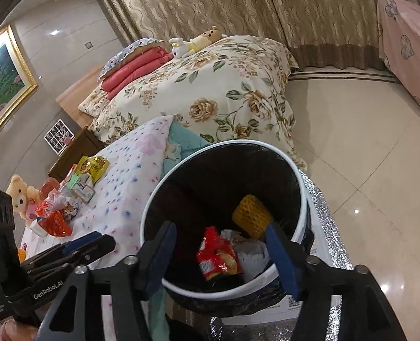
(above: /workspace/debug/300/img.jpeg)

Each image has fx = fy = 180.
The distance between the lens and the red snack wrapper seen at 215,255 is 22.2 centimetres.
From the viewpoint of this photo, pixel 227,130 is 81.0 centimetres away.
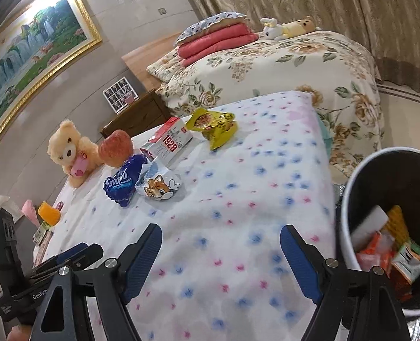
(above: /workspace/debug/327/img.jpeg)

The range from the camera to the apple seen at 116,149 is 37.5 centimetres.
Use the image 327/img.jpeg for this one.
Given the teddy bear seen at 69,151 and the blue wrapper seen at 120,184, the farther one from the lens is the teddy bear.
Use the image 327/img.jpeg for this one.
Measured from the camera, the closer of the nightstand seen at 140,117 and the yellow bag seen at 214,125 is the yellow bag.
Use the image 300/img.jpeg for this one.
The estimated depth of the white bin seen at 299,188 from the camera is 15.8 centimetres.
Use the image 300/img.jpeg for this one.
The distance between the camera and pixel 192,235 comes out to 28.6 centimetres.
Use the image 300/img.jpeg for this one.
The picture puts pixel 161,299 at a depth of 17.8 centimetres.
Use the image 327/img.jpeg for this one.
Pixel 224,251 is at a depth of 14.9 centimetres.
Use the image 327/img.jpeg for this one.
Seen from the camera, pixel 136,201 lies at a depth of 26.8 centimetres.
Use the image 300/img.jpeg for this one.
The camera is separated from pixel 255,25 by 126.2 centimetres.
